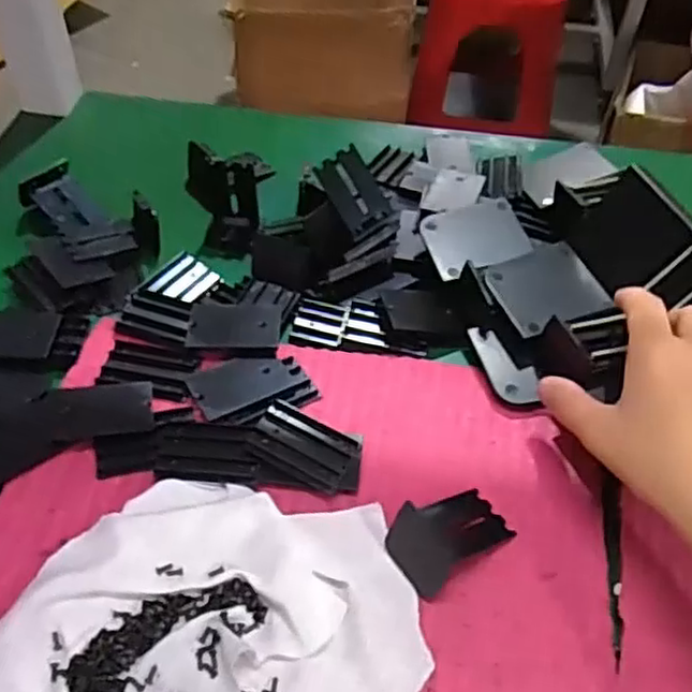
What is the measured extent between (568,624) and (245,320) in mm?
249

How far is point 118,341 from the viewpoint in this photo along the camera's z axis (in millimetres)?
457

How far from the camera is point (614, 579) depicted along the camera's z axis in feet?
1.207

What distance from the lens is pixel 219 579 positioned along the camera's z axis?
35.8 cm

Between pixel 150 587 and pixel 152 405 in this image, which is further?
pixel 152 405

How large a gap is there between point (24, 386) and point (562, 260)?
335 mm

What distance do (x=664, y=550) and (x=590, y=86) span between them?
2.017 metres

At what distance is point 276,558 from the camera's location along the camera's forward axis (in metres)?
0.355

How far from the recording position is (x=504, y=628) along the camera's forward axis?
347 mm

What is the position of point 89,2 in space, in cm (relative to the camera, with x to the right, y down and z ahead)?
(-74.1, -99.0, 223.5)

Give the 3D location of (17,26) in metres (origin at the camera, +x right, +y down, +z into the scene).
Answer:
(-0.235, -0.228, 0.554)

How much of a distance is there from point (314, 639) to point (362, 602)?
0.029 metres

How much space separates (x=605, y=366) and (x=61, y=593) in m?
0.298

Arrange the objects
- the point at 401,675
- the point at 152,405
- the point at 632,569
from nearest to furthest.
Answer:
1. the point at 401,675
2. the point at 632,569
3. the point at 152,405

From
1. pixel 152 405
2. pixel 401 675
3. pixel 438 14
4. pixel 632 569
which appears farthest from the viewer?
pixel 438 14

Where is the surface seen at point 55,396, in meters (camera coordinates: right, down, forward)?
(-0.165, 0.029, 0.426)

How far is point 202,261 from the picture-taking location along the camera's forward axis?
51.6 cm

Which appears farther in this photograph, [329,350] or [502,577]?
[329,350]

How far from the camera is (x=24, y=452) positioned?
40.6 cm

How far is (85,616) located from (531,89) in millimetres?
1593

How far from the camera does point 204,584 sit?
0.356m

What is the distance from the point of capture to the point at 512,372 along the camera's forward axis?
1.440 feet

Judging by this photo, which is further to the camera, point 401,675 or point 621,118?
point 621,118
